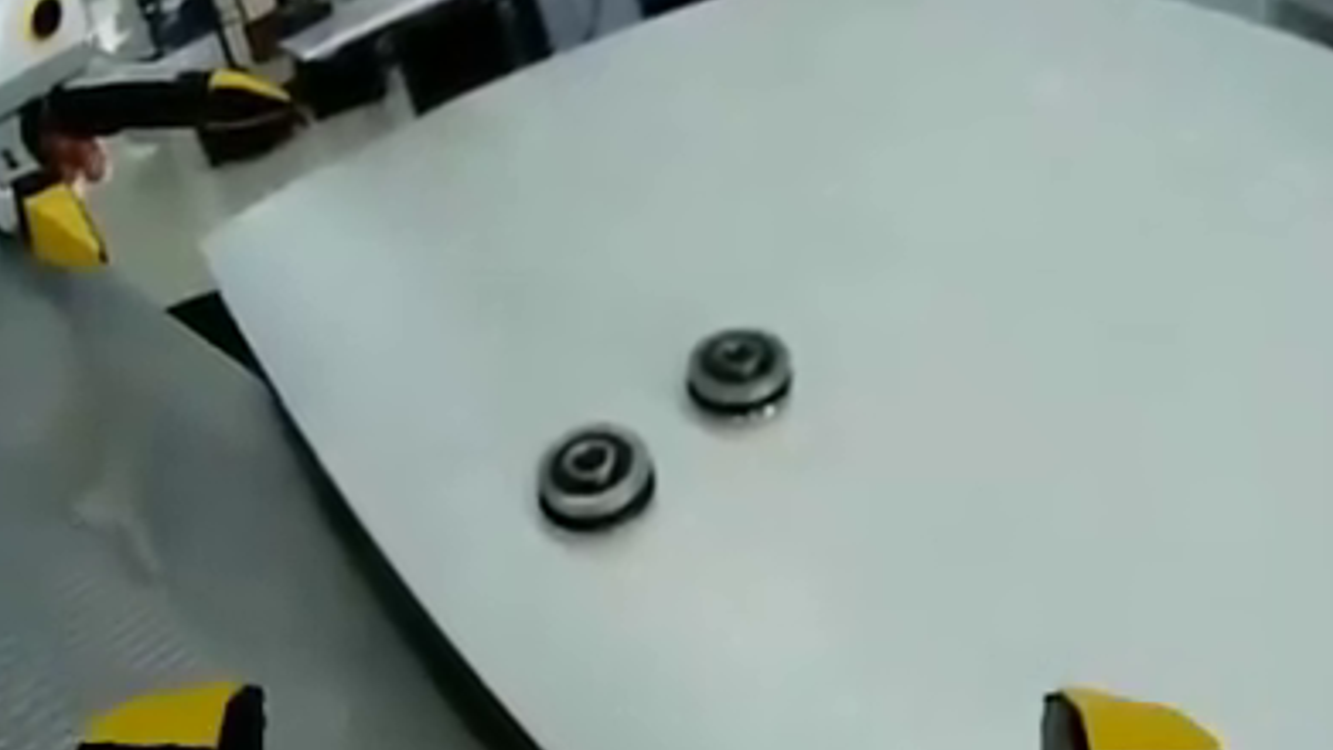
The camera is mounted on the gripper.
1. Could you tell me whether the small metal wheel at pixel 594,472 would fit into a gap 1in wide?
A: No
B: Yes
A
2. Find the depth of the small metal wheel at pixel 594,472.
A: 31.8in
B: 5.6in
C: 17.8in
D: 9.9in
D
